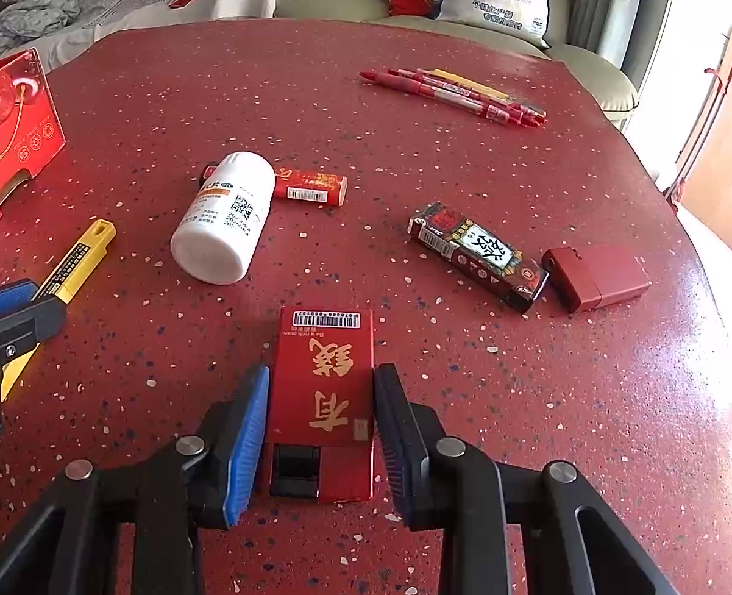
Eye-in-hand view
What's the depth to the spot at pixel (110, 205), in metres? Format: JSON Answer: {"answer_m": 0.172}
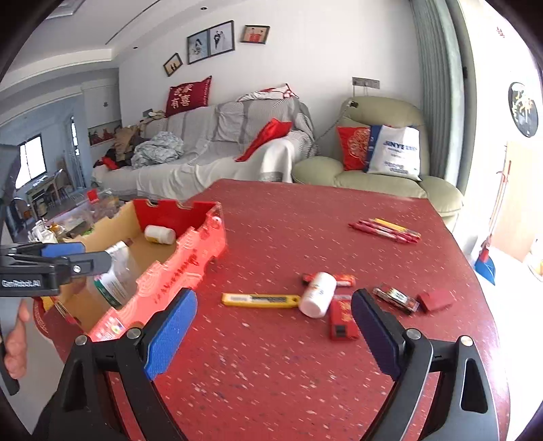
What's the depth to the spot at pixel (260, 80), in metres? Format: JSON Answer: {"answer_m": 1.696}
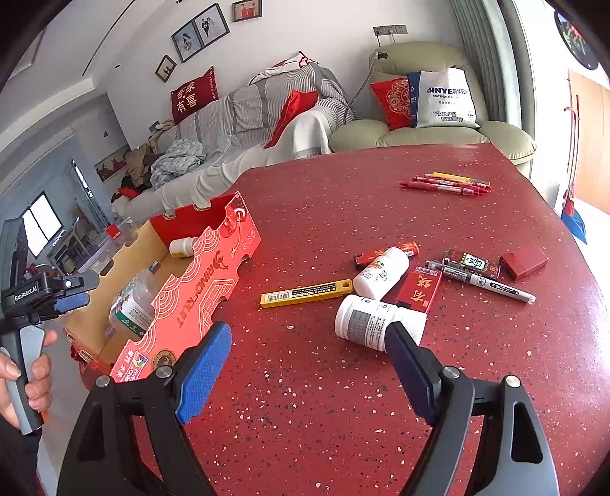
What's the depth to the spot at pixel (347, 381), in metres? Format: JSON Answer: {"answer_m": 0.176}
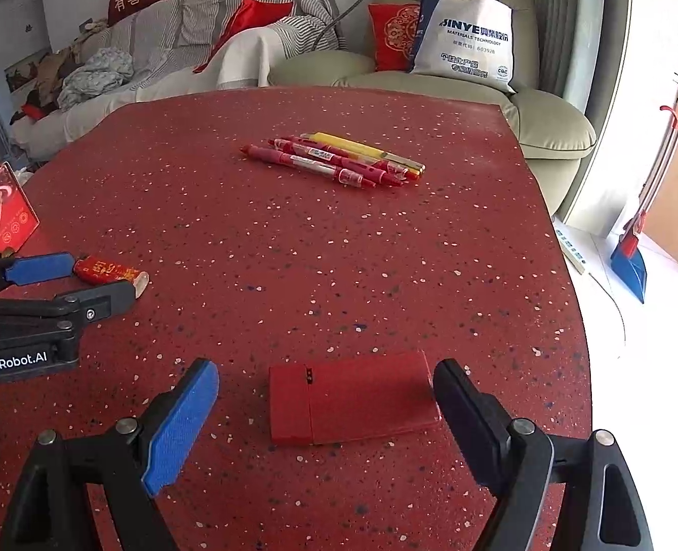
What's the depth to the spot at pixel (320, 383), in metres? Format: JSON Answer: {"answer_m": 0.122}
